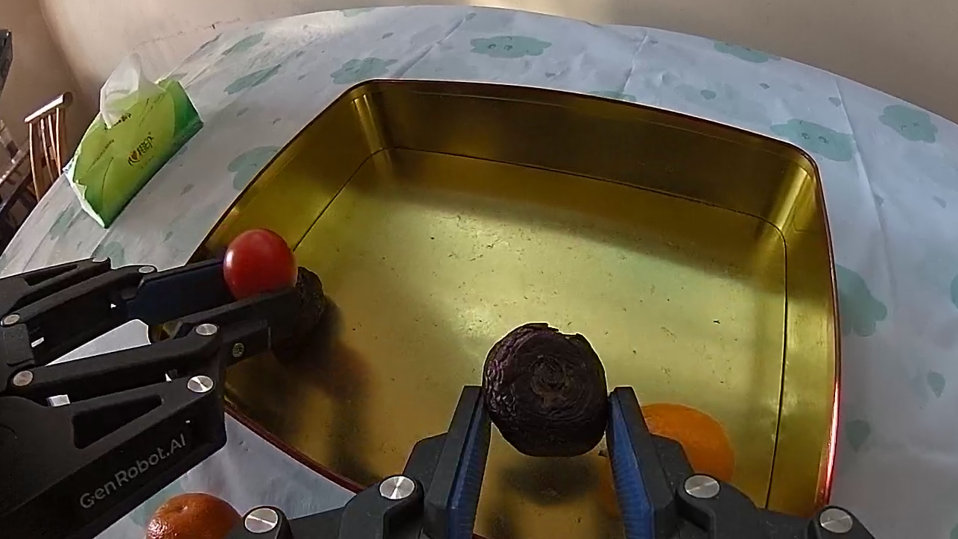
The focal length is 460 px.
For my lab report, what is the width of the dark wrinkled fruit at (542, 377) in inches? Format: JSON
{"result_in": 1.2}
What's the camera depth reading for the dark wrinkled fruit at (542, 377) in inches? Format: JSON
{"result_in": 4.3}
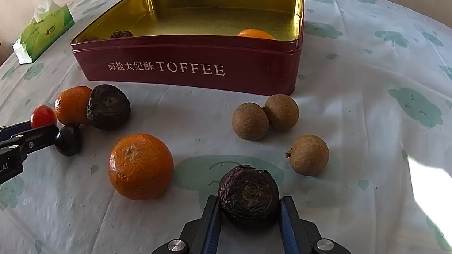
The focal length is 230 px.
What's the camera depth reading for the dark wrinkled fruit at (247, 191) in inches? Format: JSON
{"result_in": 4.3}
